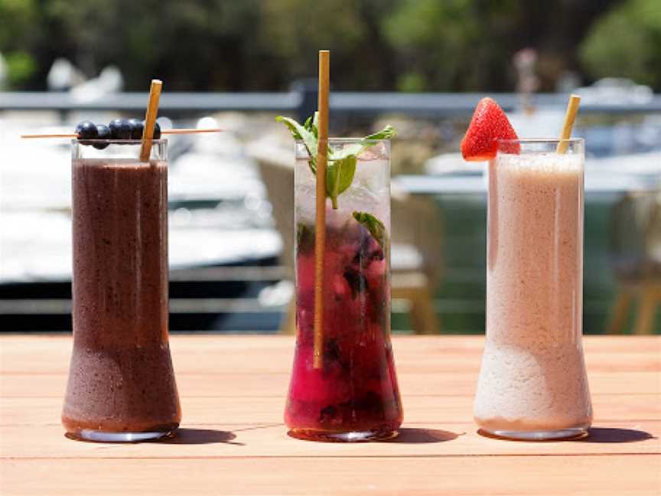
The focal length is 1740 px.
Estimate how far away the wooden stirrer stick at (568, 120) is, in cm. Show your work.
Opposite edges: (576, 94), (561, 154)
Physical size ≈ 3.7 cm
Size in pixels = sqrt((576 - 561)^2 + (154 - 94)^2) = 62 px
Distance from the camera = focal length * physical size / size in pixels = 1740 * 3.7 / 62 = 103.8 cm
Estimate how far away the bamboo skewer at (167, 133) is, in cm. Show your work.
Opposite edges: (20, 137), (222, 130)
Physical size ≈ 12.4 cm
Size in pixels = sqrt((222 - 20)^2 + (137 - 130)^2) = 202 px
Distance from the camera = focal length * physical size / size in pixels = 1740 * 12.4 / 202 = 106.8 cm
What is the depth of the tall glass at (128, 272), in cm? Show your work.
Opposite edges: (115, 143), (122, 441)
Physical size ≈ 18.0 cm
Size in pixels = sqrt((122 - 115)^2 + (441 - 143)^2) = 298 px
Distance from the camera = focal length * physical size / size in pixels = 1740 * 18.0 / 298 = 105.1 cm
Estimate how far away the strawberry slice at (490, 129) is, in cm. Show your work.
Opposite edges: (489, 97), (489, 160)
Physical size ≈ 3.8 cm
Size in pixels = 160 - 97 = 63 px
Distance from the camera = focal length * physical size / size in pixels = 1740 * 3.8 / 63 = 105.0 cm
